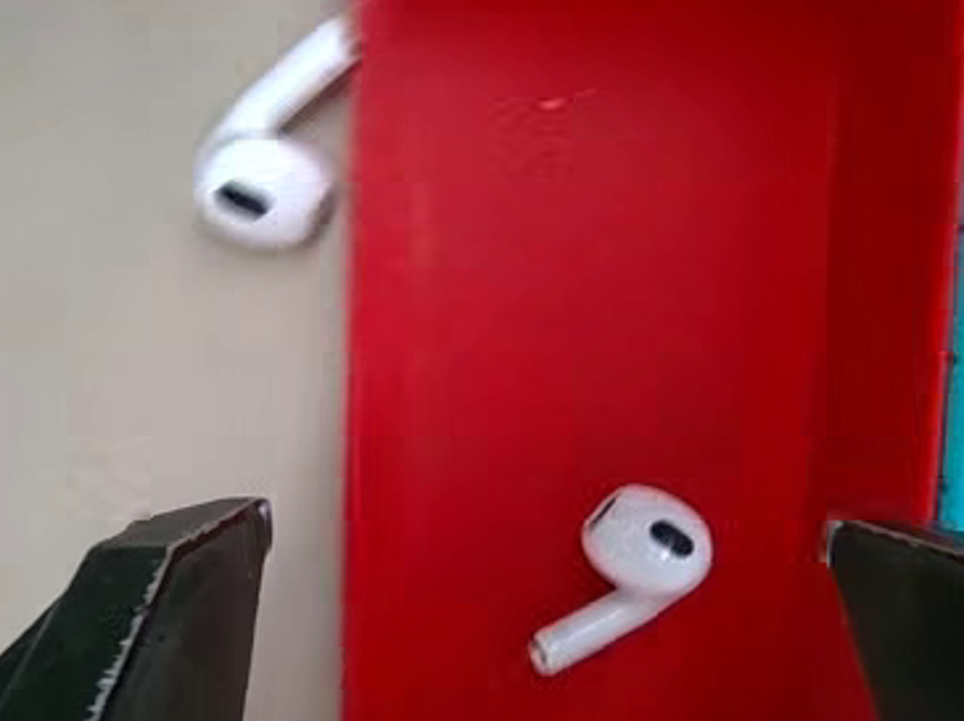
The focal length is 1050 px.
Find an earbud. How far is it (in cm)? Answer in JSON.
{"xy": [643, 537], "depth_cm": 14.7}
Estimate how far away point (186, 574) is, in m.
0.08
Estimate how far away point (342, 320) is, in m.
0.16
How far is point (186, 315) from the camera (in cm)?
15.4
